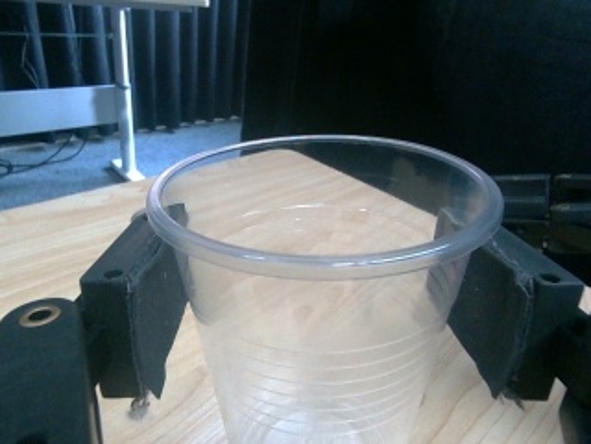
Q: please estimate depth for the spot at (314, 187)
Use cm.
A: 13.2 centimeters
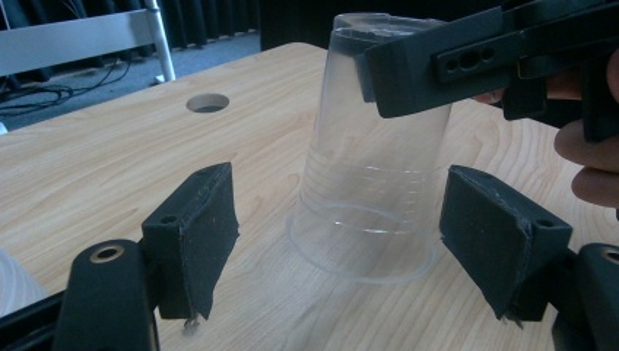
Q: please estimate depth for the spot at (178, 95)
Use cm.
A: 38.9 centimeters
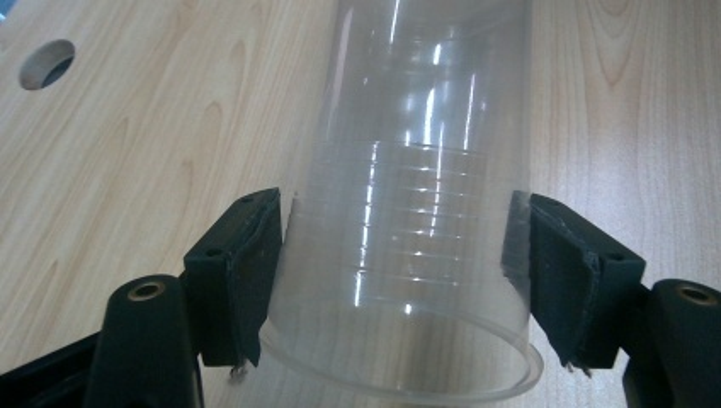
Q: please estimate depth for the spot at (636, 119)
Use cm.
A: 17.2 centimeters
